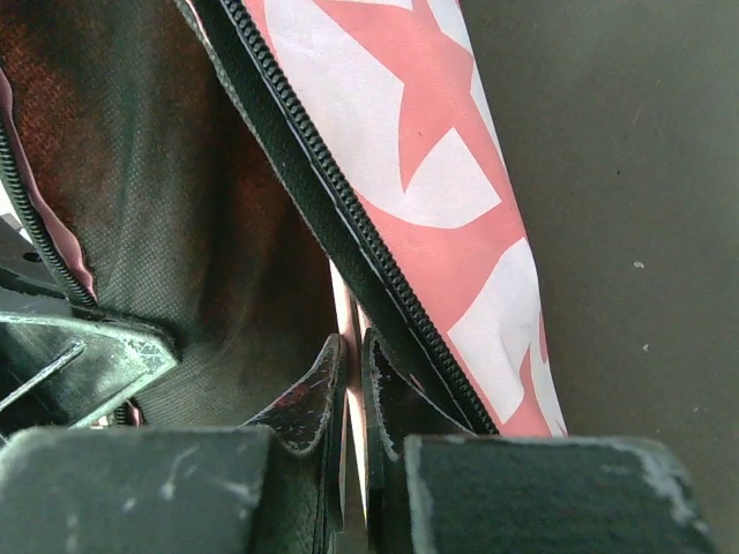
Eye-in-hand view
depth gap the spot at <604, 251> vs the spot at <370, 241> (cm) ... 9.2
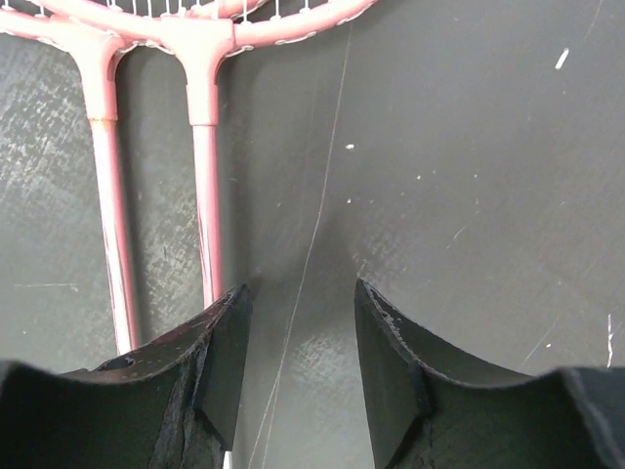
depth gap the spot at <563, 343> vs the spot at <130, 54> (cm) ... 4.8
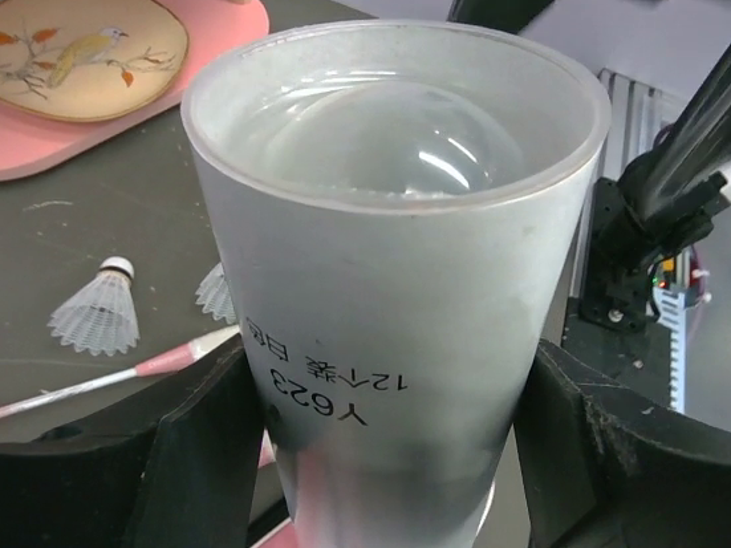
depth gap the spot at <9, 182> vs the spot at <273, 514> (cm) ... 10.4
